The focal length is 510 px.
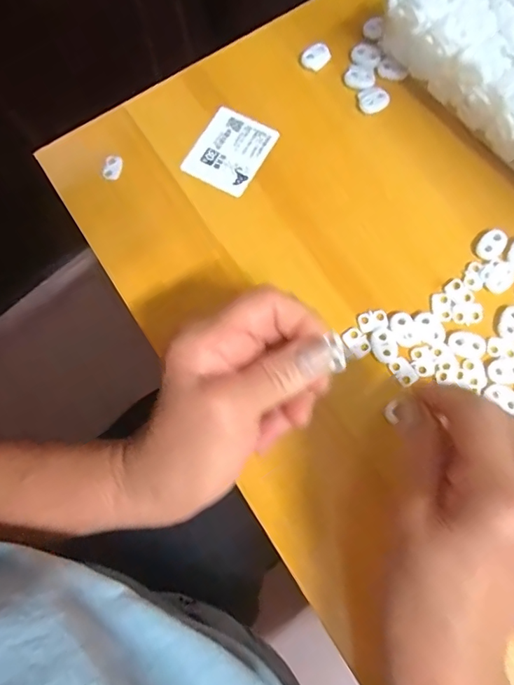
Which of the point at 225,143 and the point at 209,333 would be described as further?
the point at 225,143

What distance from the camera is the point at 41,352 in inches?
34.18

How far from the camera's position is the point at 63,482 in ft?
0.845

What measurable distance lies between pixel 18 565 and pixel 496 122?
365 millimetres

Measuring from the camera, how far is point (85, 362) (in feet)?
2.934

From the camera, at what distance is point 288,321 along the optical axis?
0.837 feet

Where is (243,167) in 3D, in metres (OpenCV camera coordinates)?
(-0.010, -0.125, 0.364)

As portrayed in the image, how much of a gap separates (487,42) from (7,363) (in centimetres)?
80.5

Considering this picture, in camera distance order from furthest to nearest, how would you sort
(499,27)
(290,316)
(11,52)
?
(11,52) > (499,27) > (290,316)

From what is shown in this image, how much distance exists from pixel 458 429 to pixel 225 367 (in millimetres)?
108

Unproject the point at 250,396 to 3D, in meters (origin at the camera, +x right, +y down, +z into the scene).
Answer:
(-0.003, 0.025, 0.236)

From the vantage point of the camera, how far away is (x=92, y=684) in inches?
7.83

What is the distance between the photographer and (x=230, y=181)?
36.1 cm

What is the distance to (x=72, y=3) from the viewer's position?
62.5cm

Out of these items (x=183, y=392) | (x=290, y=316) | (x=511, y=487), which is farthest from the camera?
(x=290, y=316)

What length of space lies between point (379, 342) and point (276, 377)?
0.345ft

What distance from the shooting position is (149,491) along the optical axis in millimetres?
236

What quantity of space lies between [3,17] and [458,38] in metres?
0.518

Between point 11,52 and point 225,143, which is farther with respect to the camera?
point 11,52

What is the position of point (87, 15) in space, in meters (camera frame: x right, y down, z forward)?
(-0.216, -0.416, 0.652)

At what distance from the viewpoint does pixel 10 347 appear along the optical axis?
852mm

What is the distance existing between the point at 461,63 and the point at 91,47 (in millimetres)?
566

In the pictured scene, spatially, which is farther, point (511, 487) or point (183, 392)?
point (183, 392)
